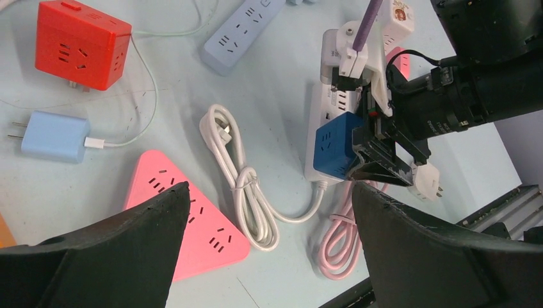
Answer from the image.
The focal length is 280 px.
The white plug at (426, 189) is fixed. To meet it, should the blue plastic cube socket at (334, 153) go farther from the camera or closer to the camera? Reply with one of those two words.
Farther
Does a leftward translation of the gripper move it away from the blue plastic cube socket? Return a boolean.
True
Compared with the blue plastic cube socket, is the white plug on the right or the left in the picture?
Right
